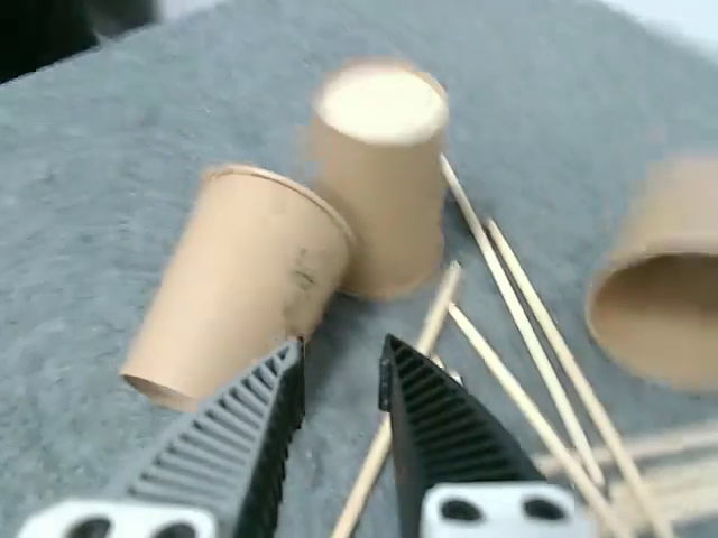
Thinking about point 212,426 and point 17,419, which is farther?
point 17,419

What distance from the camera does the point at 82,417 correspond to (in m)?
0.210

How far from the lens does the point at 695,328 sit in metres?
0.234

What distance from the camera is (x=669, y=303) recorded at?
23.9 cm

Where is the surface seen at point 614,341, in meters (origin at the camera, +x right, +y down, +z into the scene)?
(0.117, 0.034, 0.226)

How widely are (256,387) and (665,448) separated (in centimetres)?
18.4

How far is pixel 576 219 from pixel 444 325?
0.337ft

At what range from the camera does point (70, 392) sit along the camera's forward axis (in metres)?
0.216

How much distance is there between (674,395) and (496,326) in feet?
0.266

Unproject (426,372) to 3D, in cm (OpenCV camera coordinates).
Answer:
(1.7, 2.4, 11.3)

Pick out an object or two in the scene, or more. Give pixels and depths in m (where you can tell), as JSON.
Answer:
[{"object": "chopstick", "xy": [431, 318], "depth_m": 0.223}, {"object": "upturned cup", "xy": [381, 169]}]

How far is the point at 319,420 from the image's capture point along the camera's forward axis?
196 millimetres

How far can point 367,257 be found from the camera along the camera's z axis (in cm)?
23.3

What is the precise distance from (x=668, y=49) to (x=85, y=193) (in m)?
0.396

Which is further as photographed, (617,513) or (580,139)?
(580,139)

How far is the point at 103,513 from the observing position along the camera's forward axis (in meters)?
0.071

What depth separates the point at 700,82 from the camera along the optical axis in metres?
0.349
